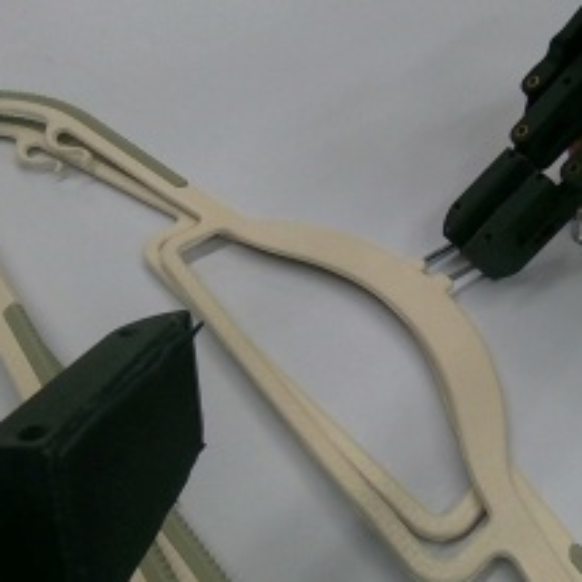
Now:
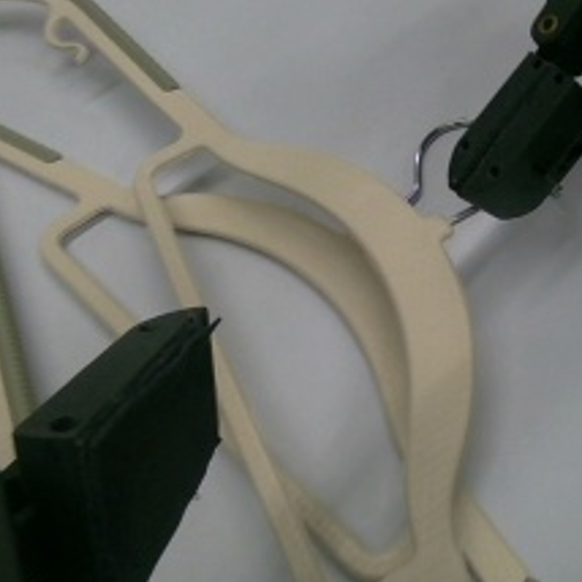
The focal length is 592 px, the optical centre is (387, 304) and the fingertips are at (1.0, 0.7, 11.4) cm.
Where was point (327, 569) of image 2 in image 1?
[407, 533]
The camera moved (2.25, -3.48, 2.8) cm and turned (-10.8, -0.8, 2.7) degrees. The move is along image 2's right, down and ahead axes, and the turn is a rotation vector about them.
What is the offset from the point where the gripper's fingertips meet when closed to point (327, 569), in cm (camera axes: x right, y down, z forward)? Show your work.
Match in image 1: (407, 533)
Lens distortion: small
With the camera's turn undone = (407, 533) rotated by (10.8, 0.8, -2.7) degrees = (422, 411)
Shift in y = 411 - 569 = -158 px
Pixels from centre = 411 - 304 = 107 px
Depth = (focal length × move down - pixels from centre × move ahead) / shift = (592 × (-3.48) - 107 × 2.8) / (-158) = (-2060.16 - 299.6) / (-158) = -2359.76 / (-158) = 14.9 cm
Right of the camera = (x - centre x) × depth / focal length = (327 - 387) × 14.9 / 592 = -1.5 cm
Down from the camera = (y - centre y) × depth / focal length = (569 - 304) × 14.9 / 592 = 6.7 cm
Offset = (right, down, depth) - fingertips = (-1.5, 6.7, 14.9) - (1.0, 0.7, 11.4) = (-2.5, 6.0, 3.5) cm
Between the fingers? no
